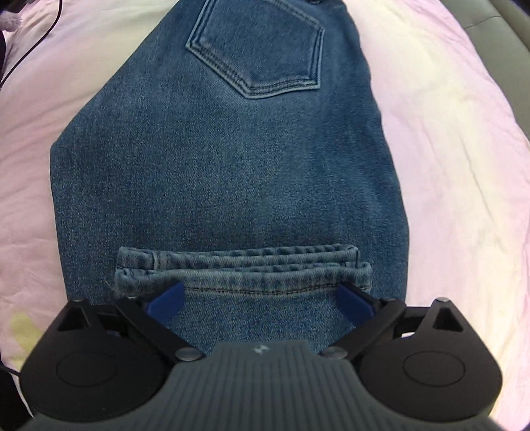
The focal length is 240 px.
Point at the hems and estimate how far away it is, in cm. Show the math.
Pixel: (245, 265)
Opposite edges: (241, 249), (241, 292)
Size in the image = 292 - 249 = 43 px
Actual size ≈ 2.7 cm
Depth = focal length * actual size / size in the image = 240 * 2.7 / 43 = 15.1 cm
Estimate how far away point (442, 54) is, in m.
0.300
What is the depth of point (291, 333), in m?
0.142
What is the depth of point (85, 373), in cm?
3.9
